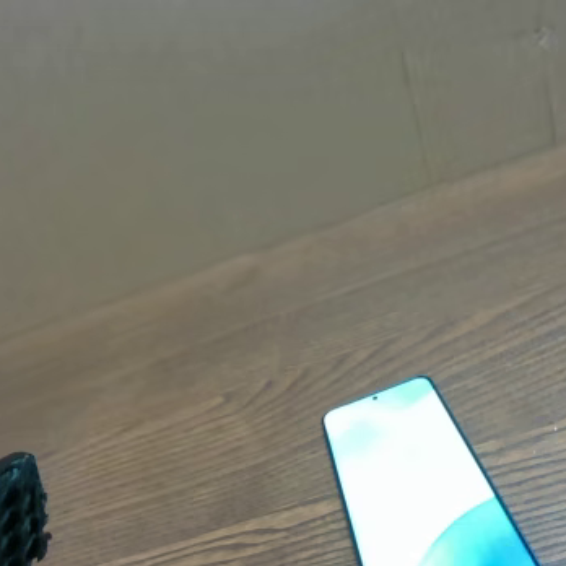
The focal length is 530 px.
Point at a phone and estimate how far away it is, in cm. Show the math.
Position in the image: (436, 535)
Opposite edges: (351, 529), (487, 478)
Apparent size = sqrt((487 - 351)**2 + (529 - 478)**2) = 145 px
Actual size ~ 7.3 cm
Distance = focal length * actual size / apparent size = 530 * 7.3 / 145 = 26.7 cm
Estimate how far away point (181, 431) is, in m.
0.391
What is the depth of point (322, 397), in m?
0.371
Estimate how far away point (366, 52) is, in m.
0.546
